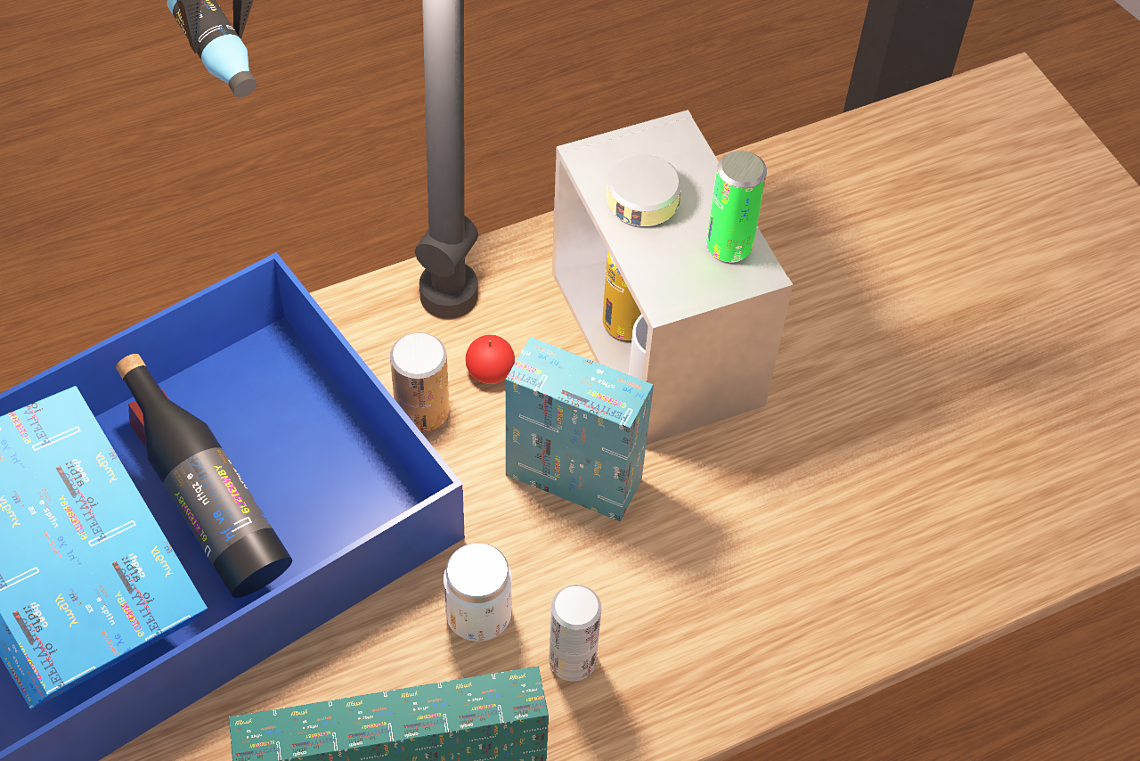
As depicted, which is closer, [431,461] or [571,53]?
[431,461]

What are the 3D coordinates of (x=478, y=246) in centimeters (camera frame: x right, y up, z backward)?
(-11.9, 17.5, -223.4)

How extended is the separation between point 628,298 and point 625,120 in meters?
1.460

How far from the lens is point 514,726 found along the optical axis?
5.460 feet

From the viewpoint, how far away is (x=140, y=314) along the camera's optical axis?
314.4cm

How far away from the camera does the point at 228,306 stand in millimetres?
2069

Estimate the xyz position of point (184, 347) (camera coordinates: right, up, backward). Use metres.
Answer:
(-0.467, 0.041, -2.073)

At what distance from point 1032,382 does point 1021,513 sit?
0.195 m

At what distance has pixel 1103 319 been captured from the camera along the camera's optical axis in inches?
86.51

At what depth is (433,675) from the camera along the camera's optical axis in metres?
1.885

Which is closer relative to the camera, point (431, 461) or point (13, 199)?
point (431, 461)

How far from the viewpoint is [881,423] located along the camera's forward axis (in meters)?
2.094

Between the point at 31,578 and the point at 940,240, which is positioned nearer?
the point at 31,578

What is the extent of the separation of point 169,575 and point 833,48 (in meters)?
2.217

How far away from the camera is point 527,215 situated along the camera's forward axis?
10.854ft

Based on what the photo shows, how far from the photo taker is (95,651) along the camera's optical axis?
1.749 metres

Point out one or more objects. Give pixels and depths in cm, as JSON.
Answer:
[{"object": "bottle", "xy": [206, 487], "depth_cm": 186.9}]

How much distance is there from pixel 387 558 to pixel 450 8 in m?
0.603
